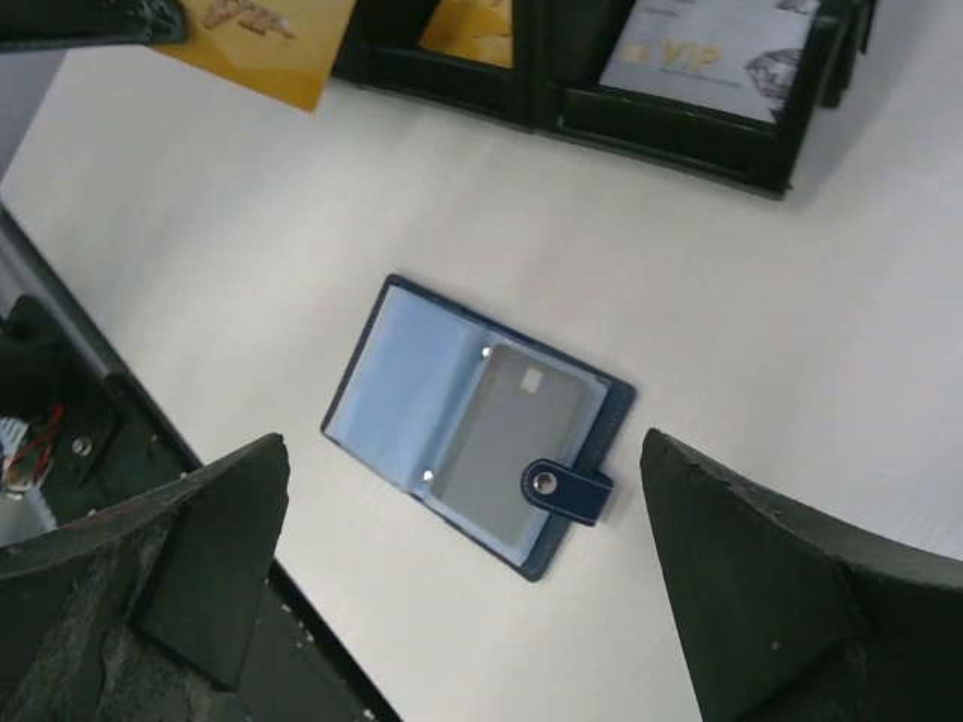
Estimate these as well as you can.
1. How far should I advance the hand so its fingertips are level with the card holder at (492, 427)? Use centimetres.
8.6 centimetres.
2. Where does the thin shiny grey credit card sit, left or right, with respect to the gripper?
Right.
3. What lateral correction lines the TCP up with the card holder? Use centimetres.
1.0 centimetres to the right.
4. Looking at this photo, what's the depth of the thin shiny grey credit card? Use centimetres.
28.9 centimetres.
